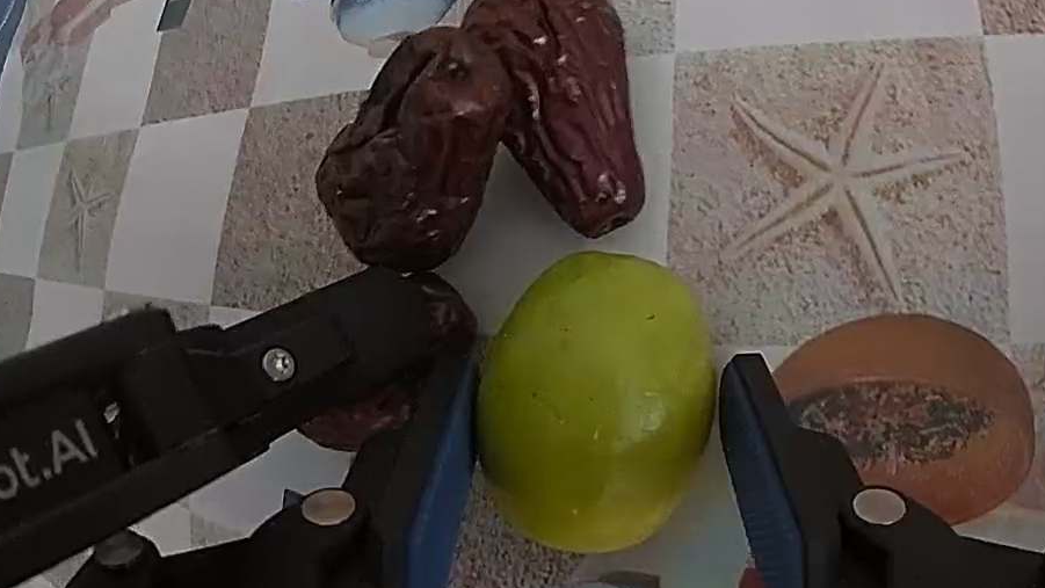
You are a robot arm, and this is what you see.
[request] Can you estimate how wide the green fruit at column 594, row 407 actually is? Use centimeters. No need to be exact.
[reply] 4 cm
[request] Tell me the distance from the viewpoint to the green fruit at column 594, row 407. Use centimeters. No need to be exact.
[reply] 10 cm
